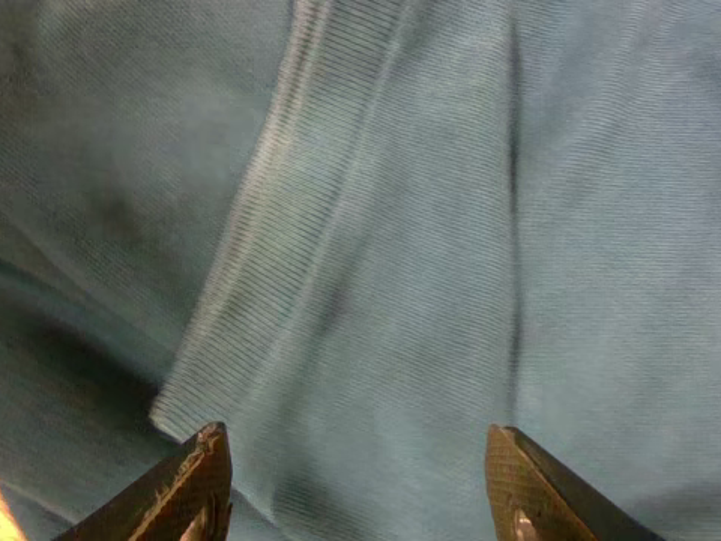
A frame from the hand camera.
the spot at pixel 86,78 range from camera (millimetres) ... 139
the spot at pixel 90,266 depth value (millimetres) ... 137
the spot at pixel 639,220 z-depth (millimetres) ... 149
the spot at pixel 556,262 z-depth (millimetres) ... 147
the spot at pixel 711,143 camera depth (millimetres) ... 151
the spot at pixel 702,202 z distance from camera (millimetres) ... 149
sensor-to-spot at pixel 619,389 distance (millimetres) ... 144
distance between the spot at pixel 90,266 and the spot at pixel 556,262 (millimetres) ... 136
